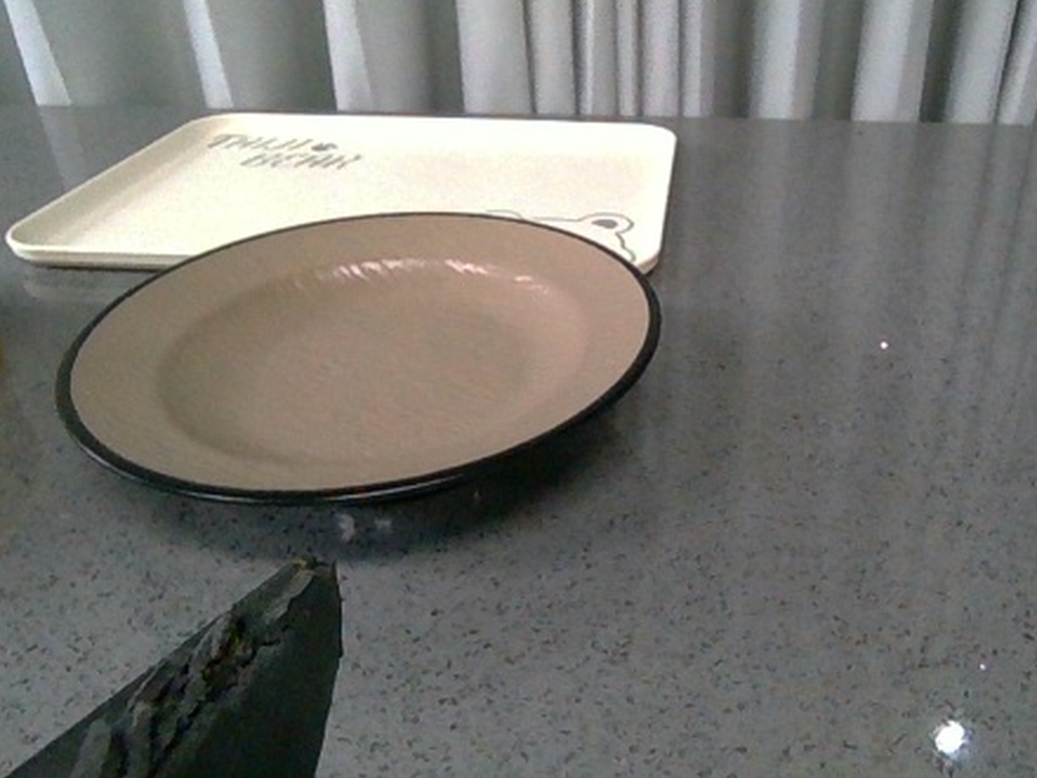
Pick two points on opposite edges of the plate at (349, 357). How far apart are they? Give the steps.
Physical size ≈ 21.7 cm
Opposite edges: (61, 364), (653, 351)
Size in pixels = √((653 − 61)² + (364 − 351)²) = 592 px
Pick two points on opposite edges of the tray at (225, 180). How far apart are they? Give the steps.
Physical size ≈ 38.1 cm
Opposite edges: (74, 190), (668, 193)
Size in pixels = √((668 − 74)² + (193 − 190)²) = 594 px
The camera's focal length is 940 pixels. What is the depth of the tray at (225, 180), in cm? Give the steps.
Depth = focal length × physical size / size in pixels = 940 × 38.1 / 594 = 60.3 cm
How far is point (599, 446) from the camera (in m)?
0.38
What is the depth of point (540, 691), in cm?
27.4
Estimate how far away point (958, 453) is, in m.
0.38
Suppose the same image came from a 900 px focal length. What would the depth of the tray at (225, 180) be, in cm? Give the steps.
Depth = focal length × physical size / size in pixels = 900 × 38.1 / 594 = 57.7 cm
